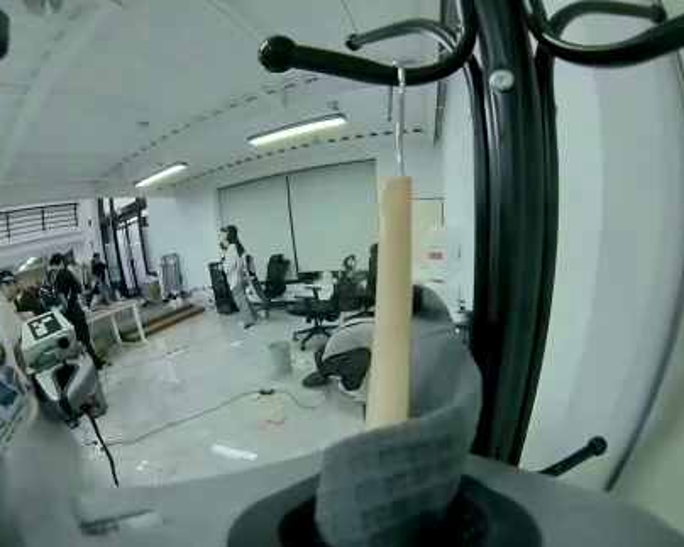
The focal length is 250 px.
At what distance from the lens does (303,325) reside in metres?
3.820

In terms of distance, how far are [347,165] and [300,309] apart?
2.880 m

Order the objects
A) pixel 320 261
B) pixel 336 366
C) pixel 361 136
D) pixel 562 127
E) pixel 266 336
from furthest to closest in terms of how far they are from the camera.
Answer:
1. pixel 320 261
2. pixel 361 136
3. pixel 266 336
4. pixel 336 366
5. pixel 562 127

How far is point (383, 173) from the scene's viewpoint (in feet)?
14.046

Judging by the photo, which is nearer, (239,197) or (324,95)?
(324,95)

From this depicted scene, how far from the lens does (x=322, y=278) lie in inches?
202.58

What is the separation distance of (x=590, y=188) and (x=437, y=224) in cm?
371.5

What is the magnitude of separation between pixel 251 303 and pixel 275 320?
0.484 metres

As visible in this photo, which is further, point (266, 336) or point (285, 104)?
point (266, 336)

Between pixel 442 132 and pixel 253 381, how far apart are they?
3.637 m

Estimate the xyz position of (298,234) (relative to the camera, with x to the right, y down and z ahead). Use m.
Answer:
(-0.855, -0.770, 5.148)

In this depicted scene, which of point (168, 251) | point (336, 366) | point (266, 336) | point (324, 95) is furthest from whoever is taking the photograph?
point (168, 251)

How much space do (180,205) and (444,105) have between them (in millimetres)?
5981

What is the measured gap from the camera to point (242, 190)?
5363 mm

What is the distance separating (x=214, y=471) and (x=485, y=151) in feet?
6.374

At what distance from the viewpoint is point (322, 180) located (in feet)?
15.697

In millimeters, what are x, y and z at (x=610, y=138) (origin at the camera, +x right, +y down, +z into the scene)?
(352, -208, 218)

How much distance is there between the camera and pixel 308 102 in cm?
253.3

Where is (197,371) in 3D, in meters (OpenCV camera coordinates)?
(-1.689, 1.057, 2.690)

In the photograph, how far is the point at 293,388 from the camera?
2.159 m

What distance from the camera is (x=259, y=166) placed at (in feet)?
16.503

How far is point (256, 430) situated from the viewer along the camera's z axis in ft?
5.422

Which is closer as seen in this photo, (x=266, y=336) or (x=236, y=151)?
(x=266, y=336)
